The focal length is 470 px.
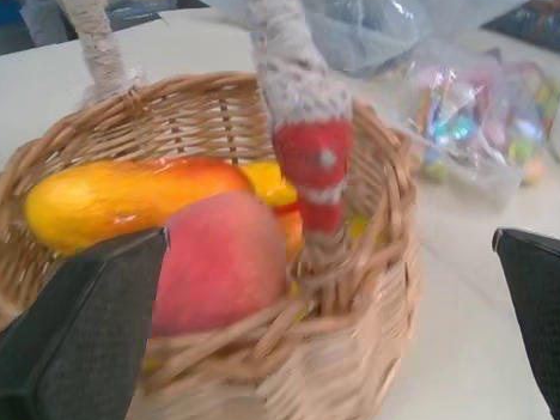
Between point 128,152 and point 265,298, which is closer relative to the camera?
point 265,298

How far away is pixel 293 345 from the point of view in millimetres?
127

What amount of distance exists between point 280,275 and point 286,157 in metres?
0.067

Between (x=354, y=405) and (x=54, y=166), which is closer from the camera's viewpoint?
(x=354, y=405)

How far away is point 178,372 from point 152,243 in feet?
0.149

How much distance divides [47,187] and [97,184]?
2.1 centimetres

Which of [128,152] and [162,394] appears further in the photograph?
[128,152]

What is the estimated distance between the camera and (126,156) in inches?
10.68

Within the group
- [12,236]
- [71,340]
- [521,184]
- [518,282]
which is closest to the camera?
[71,340]

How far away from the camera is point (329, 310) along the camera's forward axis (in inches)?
5.19

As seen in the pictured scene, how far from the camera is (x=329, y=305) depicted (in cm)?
13.2

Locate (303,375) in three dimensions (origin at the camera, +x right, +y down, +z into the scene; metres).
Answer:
(0.007, 0.048, 0.138)

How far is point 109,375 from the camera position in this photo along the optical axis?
73mm

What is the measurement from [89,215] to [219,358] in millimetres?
116

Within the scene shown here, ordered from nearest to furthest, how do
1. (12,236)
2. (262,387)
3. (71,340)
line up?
(71,340), (262,387), (12,236)

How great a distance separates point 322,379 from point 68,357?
0.326 ft

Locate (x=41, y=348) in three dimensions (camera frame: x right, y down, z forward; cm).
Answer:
(-3.0, 1.7, 6.0)

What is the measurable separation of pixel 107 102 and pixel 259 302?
6.42 inches

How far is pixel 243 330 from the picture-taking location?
0.125m

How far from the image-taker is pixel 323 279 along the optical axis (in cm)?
12.8

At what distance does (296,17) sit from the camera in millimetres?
105

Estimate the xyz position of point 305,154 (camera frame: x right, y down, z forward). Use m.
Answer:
(0.006, -0.013, 0.108)

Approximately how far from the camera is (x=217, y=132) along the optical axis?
29.6 centimetres
